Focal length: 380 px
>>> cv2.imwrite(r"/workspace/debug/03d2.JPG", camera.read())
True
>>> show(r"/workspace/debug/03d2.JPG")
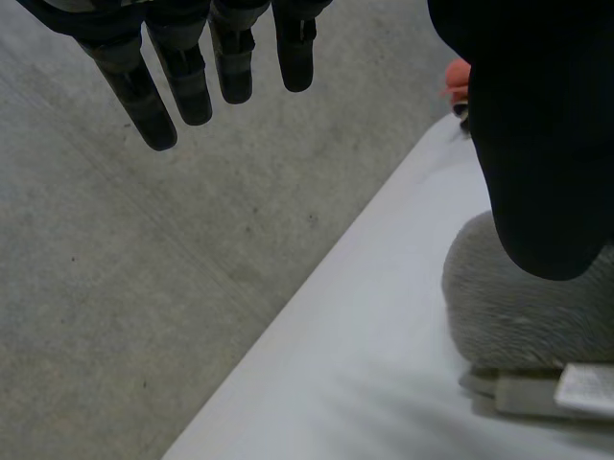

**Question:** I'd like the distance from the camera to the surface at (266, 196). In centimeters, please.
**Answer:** Maybe 73.5 centimetres.

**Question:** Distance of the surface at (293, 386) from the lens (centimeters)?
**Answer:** Roughly 46.9 centimetres from the viewpoint.

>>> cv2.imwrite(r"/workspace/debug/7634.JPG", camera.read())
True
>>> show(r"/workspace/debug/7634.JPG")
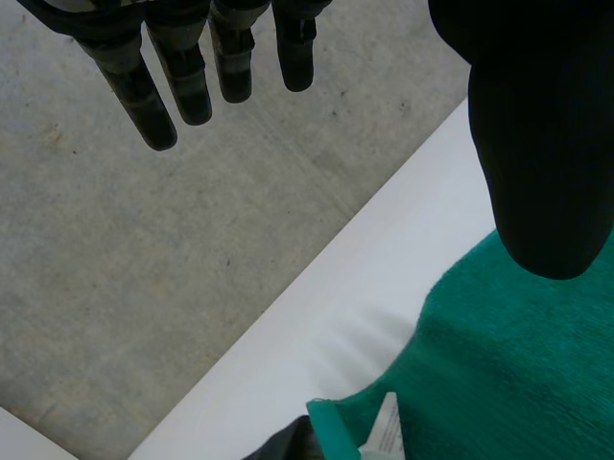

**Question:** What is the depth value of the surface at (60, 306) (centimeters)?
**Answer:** It's 54.7 centimetres away.

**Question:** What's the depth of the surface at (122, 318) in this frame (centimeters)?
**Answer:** About 57.1 centimetres.

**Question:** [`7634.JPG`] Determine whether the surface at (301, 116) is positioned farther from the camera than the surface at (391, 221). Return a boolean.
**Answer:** True

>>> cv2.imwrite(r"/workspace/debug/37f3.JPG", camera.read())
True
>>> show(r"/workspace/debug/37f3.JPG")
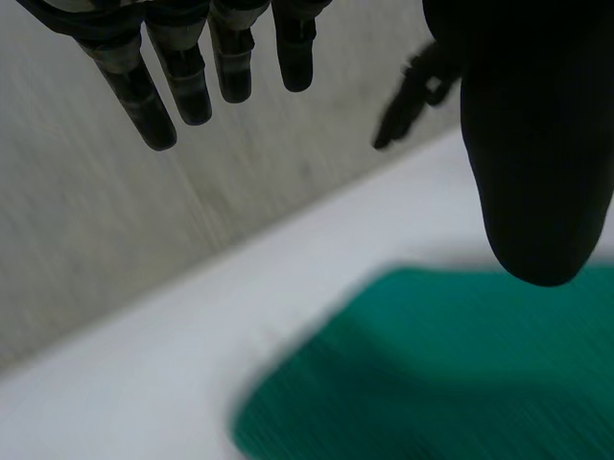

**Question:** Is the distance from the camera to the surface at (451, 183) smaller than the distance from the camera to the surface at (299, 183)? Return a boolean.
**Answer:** True

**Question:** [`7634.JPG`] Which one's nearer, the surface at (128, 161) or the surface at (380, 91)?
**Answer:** Closer: the surface at (128, 161)

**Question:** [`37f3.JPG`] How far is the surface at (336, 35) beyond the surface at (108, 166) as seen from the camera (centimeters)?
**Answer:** by 13.4 centimetres

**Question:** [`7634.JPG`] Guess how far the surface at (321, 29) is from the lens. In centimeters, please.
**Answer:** Its depth is about 63.9 centimetres.

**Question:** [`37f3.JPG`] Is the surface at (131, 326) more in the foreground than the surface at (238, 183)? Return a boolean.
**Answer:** True

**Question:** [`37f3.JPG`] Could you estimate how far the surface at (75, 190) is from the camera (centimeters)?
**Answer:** It's about 56.5 centimetres away.

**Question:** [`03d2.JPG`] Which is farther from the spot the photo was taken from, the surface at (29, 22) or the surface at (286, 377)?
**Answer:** The surface at (29, 22) is the farther one.

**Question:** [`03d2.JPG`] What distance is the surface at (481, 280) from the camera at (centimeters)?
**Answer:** Its depth is about 26.1 centimetres.

